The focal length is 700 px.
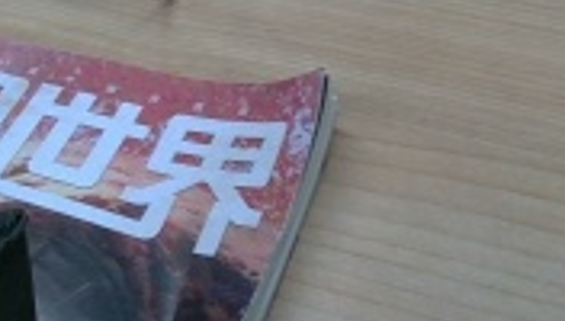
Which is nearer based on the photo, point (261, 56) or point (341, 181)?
point (341, 181)

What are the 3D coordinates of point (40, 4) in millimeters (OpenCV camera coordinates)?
(-86, -55, 247)

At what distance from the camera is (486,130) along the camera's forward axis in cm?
20.1

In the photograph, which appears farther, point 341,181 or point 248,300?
point 341,181

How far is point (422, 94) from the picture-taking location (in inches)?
8.25

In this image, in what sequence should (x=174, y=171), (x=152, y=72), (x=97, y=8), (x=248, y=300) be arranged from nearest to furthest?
(x=248, y=300), (x=174, y=171), (x=152, y=72), (x=97, y=8)

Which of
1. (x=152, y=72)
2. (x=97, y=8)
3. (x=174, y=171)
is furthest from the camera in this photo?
(x=97, y=8)

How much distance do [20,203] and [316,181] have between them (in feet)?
0.264

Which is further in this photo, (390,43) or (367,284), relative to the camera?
(390,43)

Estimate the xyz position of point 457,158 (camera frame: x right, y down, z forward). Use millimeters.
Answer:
(48, 0, 196)

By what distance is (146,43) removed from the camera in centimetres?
23.1

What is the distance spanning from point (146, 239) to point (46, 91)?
6.6 cm

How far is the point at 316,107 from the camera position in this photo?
0.603ft

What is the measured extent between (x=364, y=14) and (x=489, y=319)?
108 mm

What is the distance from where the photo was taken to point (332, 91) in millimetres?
193

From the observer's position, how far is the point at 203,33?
23.2 cm

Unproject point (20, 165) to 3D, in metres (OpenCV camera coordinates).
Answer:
(-0.074, 0.001, 0.195)

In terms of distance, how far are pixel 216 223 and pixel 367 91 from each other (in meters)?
0.066

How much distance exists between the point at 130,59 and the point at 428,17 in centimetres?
9.7

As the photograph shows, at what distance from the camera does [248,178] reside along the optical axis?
0.598 ft

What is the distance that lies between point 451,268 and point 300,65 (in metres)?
0.080

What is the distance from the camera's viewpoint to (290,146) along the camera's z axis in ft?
0.597

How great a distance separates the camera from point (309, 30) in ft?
0.749
